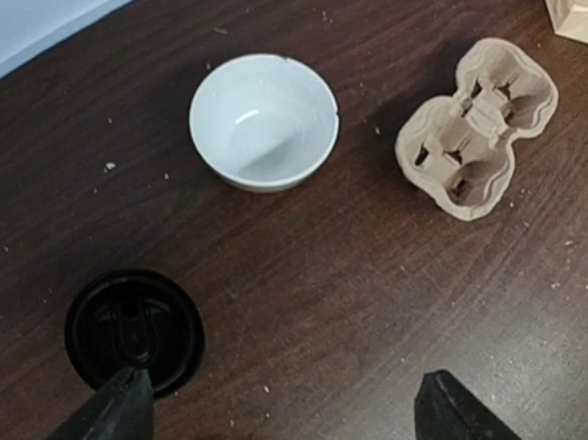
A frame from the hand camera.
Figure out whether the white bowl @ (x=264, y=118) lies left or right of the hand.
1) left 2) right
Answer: 1
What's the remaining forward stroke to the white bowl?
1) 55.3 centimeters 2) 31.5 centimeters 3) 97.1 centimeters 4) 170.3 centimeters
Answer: 2
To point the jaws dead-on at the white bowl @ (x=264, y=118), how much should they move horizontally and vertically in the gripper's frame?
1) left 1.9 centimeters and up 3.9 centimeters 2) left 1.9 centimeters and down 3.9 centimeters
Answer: 2
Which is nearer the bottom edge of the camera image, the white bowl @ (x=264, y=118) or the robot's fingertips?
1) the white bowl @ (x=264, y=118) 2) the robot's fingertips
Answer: 2
